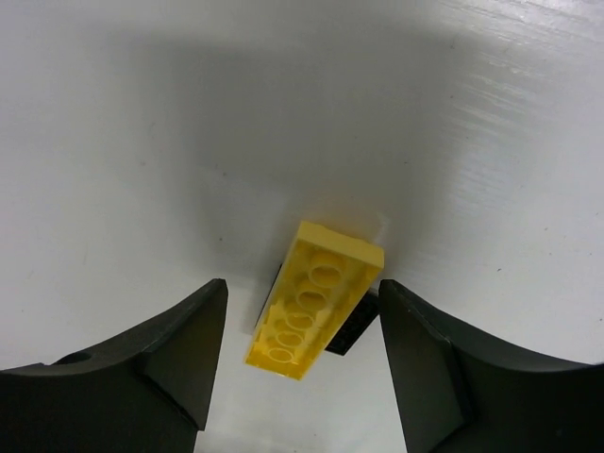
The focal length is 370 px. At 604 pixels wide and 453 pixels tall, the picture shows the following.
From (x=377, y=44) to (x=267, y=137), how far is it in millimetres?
42

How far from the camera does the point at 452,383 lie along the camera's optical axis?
0.07 metres

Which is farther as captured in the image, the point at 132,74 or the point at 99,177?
the point at 99,177

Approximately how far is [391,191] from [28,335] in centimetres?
25.0

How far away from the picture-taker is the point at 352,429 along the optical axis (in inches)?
10.20

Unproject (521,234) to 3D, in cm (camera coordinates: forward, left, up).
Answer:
(12.6, -7.3, -0.1)

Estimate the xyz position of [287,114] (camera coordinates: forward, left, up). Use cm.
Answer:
(11.0, 0.6, 3.5)

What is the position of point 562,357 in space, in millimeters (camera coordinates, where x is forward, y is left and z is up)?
(168, -116, -58)

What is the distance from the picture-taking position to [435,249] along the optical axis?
0.14 metres

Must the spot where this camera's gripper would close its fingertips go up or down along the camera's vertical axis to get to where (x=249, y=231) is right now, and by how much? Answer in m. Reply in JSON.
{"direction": "up", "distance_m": 0.021}

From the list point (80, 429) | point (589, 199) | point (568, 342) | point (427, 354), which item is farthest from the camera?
point (568, 342)

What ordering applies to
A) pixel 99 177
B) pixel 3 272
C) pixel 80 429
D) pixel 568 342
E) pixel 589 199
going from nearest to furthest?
pixel 80 429
pixel 589 199
pixel 99 177
pixel 568 342
pixel 3 272

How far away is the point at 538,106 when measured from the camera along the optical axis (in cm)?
9.7

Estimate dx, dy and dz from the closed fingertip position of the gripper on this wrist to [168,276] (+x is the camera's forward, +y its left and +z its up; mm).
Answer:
(23, 62, 1)

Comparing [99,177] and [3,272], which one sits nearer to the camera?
[99,177]

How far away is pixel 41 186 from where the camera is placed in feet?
0.48

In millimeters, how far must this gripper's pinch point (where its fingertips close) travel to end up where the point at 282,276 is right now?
14

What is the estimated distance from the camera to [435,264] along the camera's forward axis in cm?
14.2

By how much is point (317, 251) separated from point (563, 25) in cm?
9.0

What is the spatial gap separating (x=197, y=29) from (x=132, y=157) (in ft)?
0.17

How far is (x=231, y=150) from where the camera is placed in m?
0.12

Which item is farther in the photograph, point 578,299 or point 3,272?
point 3,272

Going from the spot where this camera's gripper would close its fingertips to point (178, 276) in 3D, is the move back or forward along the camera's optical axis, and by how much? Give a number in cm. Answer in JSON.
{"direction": "forward", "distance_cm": 2.2}

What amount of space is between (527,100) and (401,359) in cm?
8.1

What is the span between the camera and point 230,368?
224 millimetres

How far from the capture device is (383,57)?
95mm

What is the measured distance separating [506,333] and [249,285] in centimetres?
11.6
